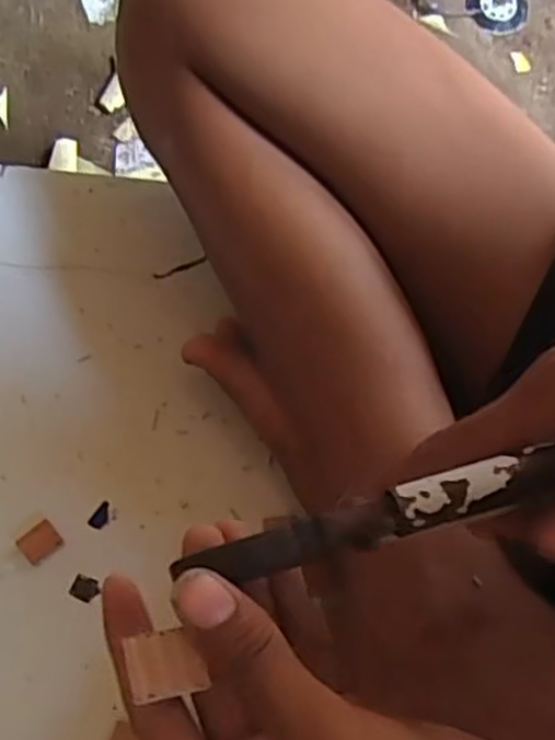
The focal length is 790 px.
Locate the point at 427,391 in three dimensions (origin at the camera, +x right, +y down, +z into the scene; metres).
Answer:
(0.073, 0.013, 0.408)

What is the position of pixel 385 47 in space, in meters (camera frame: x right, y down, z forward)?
(0.052, -0.158, 0.429)

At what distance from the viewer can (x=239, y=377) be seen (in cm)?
45.5

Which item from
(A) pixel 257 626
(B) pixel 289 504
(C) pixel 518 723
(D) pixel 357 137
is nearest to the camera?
(A) pixel 257 626

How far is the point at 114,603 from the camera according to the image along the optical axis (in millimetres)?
261

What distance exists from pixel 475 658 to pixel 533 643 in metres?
0.026

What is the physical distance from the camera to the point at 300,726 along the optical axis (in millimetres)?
211

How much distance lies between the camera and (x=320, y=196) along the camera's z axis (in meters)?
0.429

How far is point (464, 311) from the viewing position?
0.420 metres

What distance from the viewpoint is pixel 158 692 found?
0.223m

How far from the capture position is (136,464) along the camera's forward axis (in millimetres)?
479

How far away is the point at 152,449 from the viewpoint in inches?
19.03

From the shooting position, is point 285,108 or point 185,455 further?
point 185,455

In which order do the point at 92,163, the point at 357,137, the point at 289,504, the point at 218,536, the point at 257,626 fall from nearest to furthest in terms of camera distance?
the point at 257,626 < the point at 218,536 < the point at 357,137 < the point at 289,504 < the point at 92,163

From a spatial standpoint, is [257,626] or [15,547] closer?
[257,626]

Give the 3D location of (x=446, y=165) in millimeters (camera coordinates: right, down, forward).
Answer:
(82, -99, 425)

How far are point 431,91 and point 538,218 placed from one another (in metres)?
0.083

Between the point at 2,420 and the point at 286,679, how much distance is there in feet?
1.057

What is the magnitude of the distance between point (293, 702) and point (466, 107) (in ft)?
1.049

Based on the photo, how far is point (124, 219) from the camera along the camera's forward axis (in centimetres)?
53.9

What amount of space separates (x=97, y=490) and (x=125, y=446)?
0.108ft

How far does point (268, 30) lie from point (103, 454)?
25.0 cm

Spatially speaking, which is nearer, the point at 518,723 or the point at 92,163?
the point at 518,723
